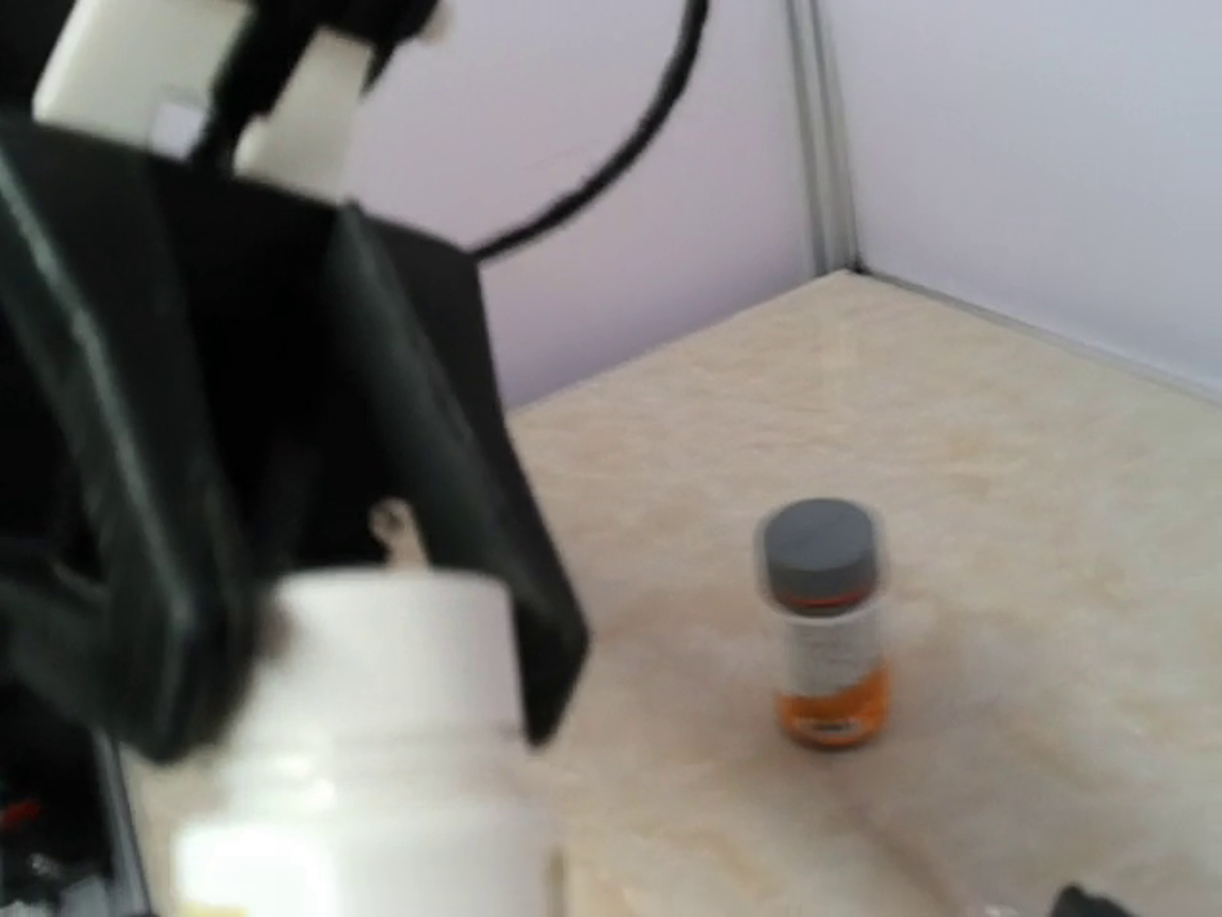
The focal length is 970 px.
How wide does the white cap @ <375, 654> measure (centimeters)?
Best guess: 1.3 centimeters.
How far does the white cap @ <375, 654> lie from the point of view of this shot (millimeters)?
Roughly 71 millimeters from the viewpoint.
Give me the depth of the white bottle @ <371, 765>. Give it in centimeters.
That's 6.8 centimeters.
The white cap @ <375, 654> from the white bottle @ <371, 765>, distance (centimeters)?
approx 0.8 centimeters
